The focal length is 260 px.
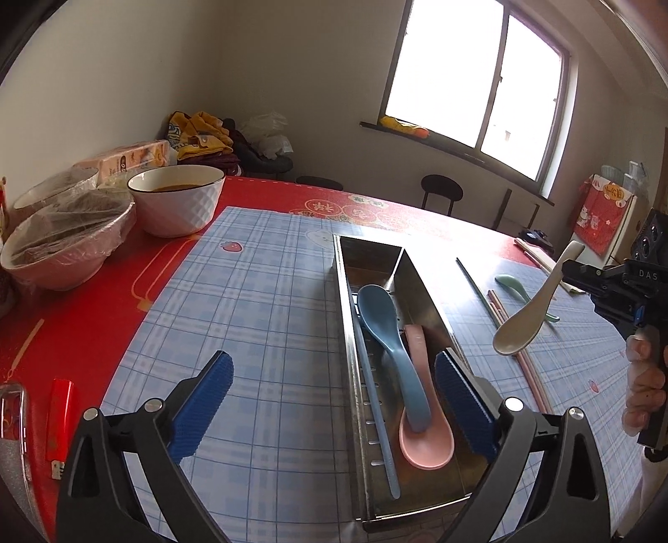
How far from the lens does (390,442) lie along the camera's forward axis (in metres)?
0.145

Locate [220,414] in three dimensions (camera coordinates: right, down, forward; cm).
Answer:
(-7.4, 9.3, 13.8)

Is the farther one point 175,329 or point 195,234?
point 195,234

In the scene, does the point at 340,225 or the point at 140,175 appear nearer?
the point at 140,175

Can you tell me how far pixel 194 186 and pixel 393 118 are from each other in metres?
1.147

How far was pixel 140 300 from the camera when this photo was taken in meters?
0.197

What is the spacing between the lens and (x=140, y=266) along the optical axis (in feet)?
0.773

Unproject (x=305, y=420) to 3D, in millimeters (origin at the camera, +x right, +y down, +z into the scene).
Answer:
(-19, 99, 150)

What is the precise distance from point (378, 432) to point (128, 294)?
257 millimetres

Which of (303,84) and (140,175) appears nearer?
(140,175)

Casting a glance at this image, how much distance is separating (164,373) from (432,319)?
22.8cm

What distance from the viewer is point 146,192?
23.4cm

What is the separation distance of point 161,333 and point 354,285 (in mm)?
207

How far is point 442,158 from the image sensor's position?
124.1 cm

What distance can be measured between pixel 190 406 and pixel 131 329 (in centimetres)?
16.4

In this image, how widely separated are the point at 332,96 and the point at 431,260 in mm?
1073

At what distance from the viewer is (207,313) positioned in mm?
210

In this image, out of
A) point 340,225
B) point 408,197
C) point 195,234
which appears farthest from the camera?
point 408,197

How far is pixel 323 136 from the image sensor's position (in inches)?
45.41

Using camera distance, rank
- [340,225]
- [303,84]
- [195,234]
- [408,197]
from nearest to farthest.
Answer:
[195,234]
[340,225]
[303,84]
[408,197]

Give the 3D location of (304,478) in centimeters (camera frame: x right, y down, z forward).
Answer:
(-1.7, 12.2, 11.5)

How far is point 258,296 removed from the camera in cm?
24.3

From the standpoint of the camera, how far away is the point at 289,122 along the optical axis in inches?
43.27
